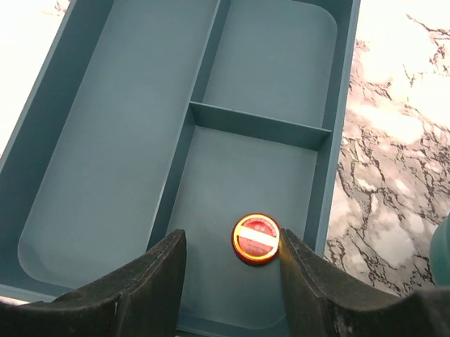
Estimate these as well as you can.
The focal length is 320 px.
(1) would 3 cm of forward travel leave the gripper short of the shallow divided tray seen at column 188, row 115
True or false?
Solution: True.
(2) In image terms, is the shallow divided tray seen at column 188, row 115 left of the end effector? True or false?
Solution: True.
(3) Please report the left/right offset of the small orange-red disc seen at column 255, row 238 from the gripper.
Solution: 0.4 in right.
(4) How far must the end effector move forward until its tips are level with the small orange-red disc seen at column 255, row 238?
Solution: 0.2 in.
